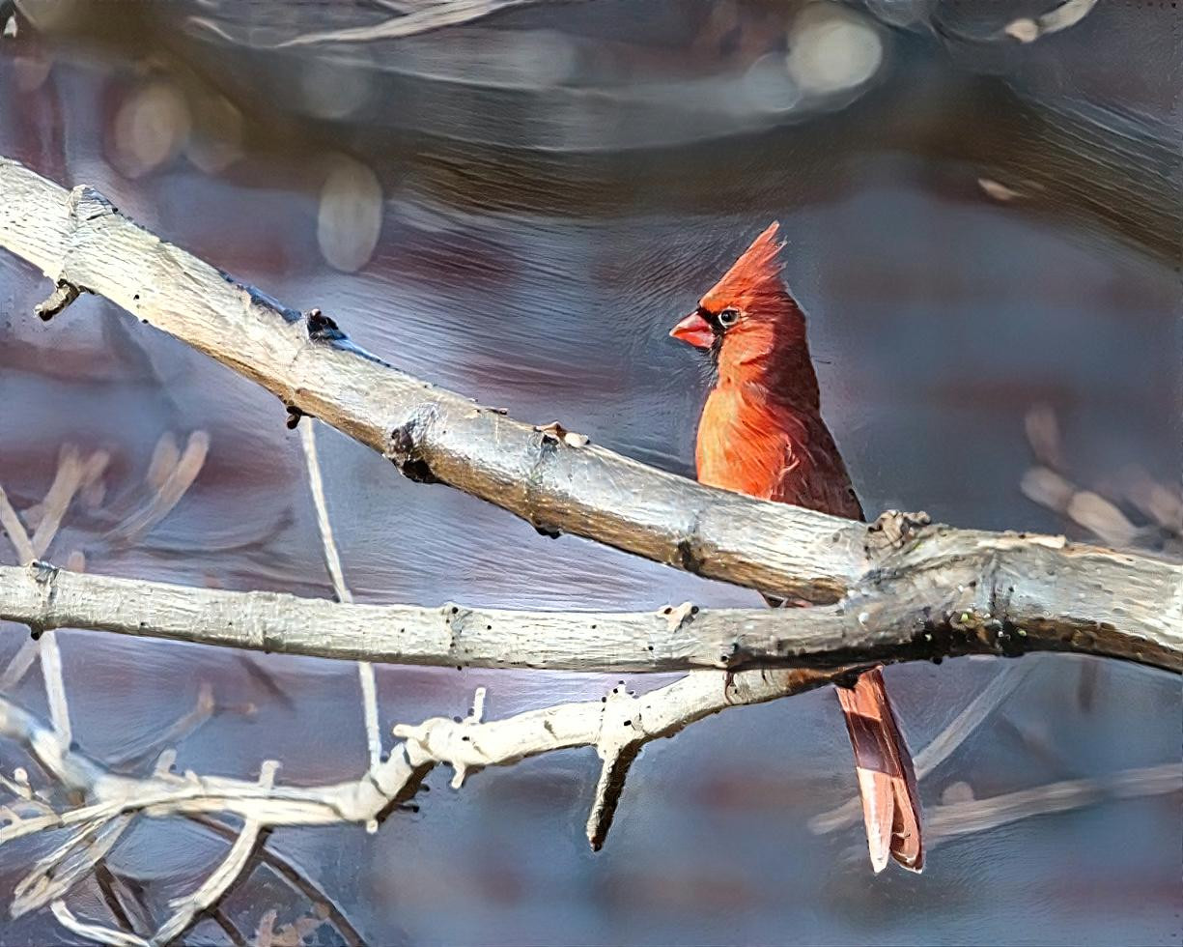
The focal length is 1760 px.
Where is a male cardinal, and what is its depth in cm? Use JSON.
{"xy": [802, 474], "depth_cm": 58.2}
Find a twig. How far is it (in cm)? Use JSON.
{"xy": [340, 586], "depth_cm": 60.2}
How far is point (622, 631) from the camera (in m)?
0.51
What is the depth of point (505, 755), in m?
0.60
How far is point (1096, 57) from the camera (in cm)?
59.8
